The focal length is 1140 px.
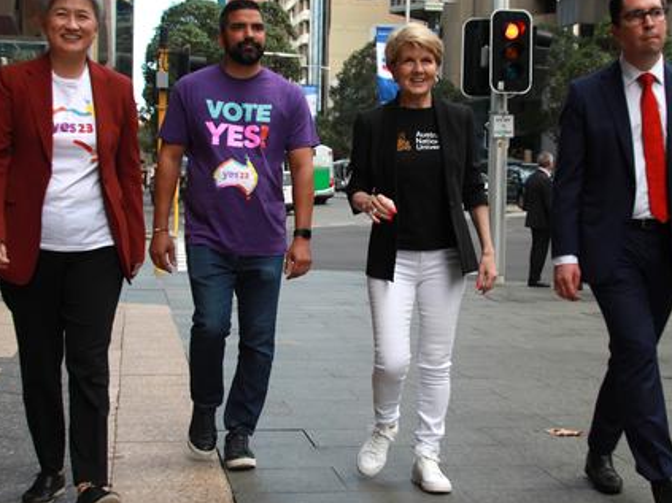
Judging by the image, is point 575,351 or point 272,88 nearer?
point 272,88

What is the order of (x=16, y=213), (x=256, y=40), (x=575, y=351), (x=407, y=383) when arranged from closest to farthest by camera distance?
(x=16, y=213) < (x=256, y=40) < (x=407, y=383) < (x=575, y=351)

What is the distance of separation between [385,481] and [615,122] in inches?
67.1

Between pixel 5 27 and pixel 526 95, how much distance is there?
77.0ft

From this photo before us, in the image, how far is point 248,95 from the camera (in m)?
4.75

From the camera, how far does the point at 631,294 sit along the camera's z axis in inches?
165

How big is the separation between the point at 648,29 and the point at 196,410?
7.85 ft

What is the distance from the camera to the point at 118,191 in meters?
4.11

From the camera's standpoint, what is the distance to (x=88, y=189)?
4067 millimetres

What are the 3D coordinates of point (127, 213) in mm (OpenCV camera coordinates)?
(-747, -137, 4145)

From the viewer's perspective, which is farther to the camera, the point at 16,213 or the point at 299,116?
the point at 299,116

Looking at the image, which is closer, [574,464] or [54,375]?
[54,375]

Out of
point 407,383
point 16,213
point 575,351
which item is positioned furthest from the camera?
point 575,351

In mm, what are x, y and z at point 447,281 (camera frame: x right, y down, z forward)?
(450, 122, 4619)

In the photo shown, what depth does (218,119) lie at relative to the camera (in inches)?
185

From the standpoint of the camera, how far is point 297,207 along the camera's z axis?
4.85 metres

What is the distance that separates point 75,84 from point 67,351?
94 cm

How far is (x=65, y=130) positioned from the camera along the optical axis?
4.03 metres

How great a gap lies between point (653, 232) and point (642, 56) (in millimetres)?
659

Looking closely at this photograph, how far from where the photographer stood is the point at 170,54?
15.3m

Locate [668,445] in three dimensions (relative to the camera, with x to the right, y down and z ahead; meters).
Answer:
(1.19, 0.70, 4.07)

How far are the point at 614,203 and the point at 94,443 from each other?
6.79 ft

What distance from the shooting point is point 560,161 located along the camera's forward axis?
4341 mm
